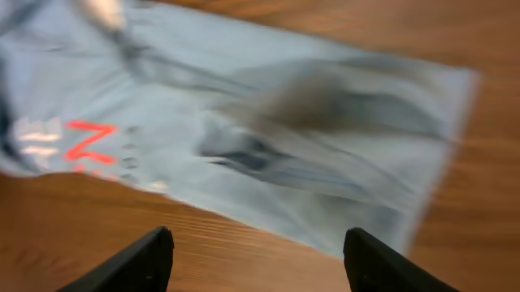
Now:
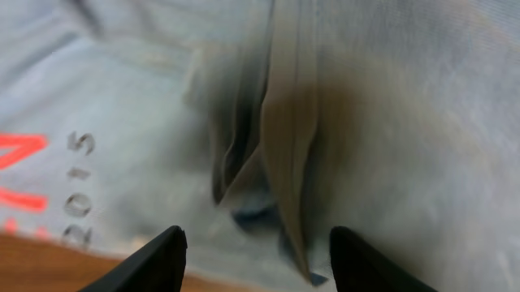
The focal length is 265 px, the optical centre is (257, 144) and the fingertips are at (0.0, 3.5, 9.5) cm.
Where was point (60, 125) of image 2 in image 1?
[122, 117]
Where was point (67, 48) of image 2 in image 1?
[123, 85]
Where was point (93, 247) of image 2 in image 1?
[137, 186]
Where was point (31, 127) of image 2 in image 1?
[109, 118]
